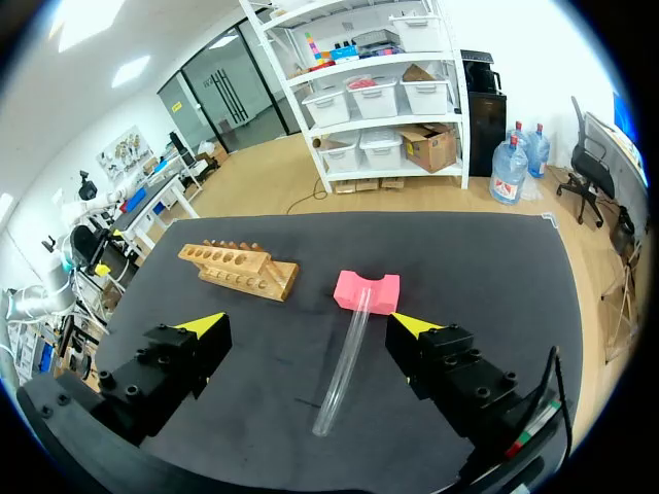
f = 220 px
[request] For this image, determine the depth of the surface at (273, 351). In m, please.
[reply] 0.285
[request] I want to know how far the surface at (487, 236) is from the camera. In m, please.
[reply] 0.282
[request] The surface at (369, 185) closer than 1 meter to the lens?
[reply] No.
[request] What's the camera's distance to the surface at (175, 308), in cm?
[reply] 41.3
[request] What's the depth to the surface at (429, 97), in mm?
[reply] 949
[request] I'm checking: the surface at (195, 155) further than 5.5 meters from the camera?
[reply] No.
